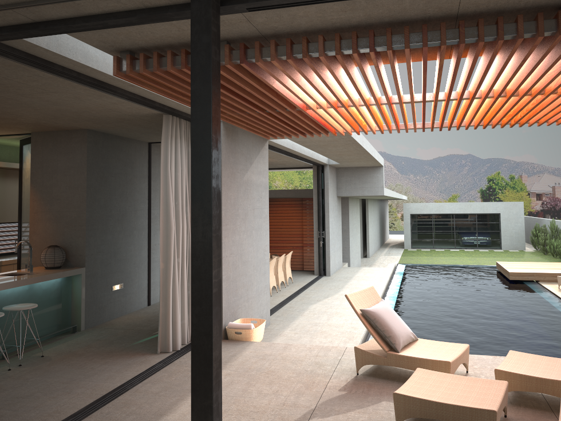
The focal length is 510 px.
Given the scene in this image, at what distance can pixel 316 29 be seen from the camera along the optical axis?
3.31 metres

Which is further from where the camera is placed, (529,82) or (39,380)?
(39,380)

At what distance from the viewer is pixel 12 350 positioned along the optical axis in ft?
21.3

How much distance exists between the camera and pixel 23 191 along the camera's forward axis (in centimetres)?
849

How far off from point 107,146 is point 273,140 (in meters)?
2.97

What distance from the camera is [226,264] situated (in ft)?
23.4

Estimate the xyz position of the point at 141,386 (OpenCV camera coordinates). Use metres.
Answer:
(-1.40, 1.76, 5.23)

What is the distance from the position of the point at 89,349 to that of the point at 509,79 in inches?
223

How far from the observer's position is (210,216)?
2661 mm

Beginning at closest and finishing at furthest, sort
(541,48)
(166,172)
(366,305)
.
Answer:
(541,48) < (366,305) < (166,172)

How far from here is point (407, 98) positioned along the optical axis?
5015 mm

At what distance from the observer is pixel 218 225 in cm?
274

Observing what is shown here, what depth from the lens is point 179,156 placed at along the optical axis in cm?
654

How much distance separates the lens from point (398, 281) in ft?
45.2

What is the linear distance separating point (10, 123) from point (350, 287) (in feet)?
28.6

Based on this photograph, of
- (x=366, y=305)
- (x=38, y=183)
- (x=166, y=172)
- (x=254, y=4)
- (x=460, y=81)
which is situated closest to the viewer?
(x=254, y=4)

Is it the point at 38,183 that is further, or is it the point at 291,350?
the point at 38,183

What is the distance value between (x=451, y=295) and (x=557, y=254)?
52.9 feet

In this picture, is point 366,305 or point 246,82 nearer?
point 246,82

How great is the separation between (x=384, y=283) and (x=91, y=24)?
455 inches

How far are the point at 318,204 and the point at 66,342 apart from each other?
30.1ft

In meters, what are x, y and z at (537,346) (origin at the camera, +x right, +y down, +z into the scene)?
(3.74, 1.97, 7.48)

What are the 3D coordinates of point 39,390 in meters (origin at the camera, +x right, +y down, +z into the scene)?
(-2.36, 1.75, 5.13)
